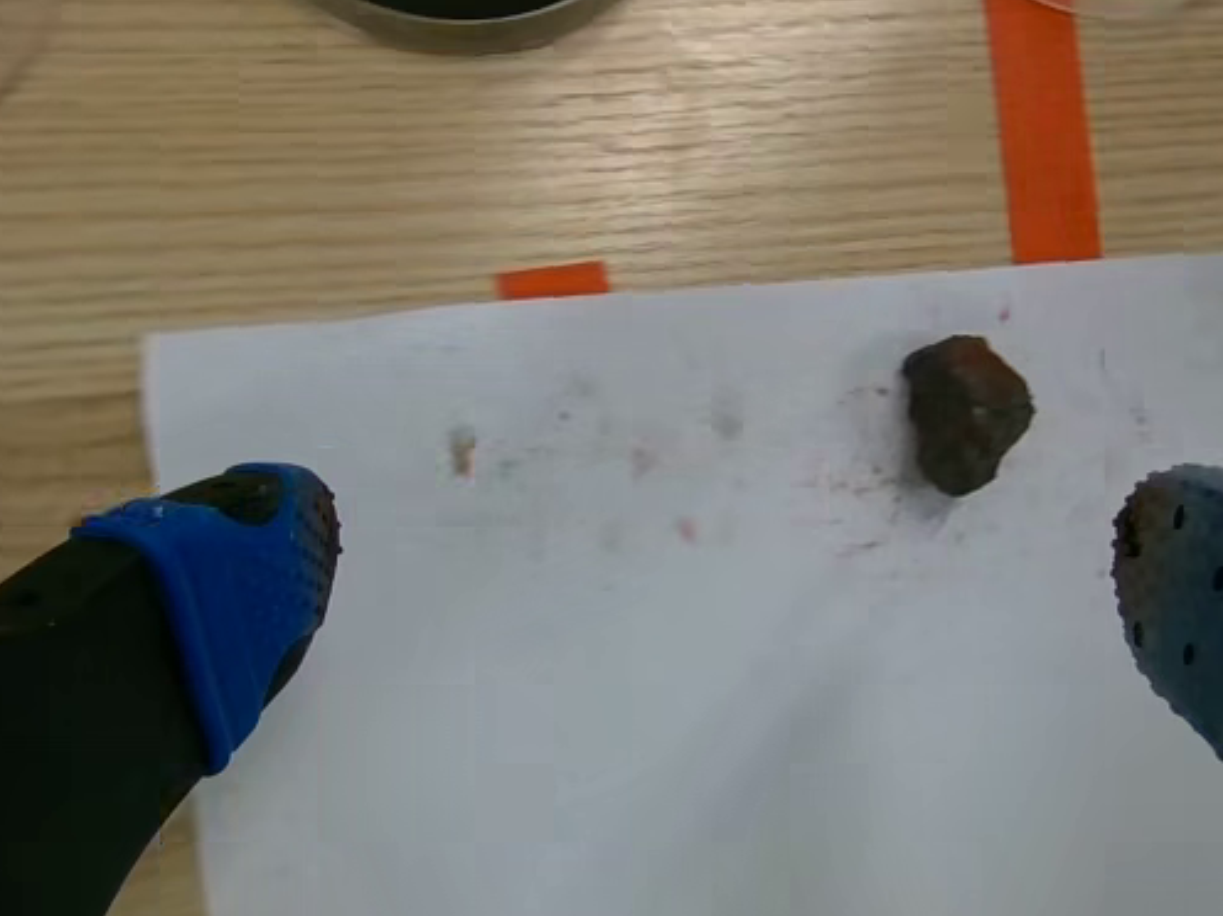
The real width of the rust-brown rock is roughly 21 mm.
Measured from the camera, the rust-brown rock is 171 mm away.
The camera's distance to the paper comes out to 178 mm.
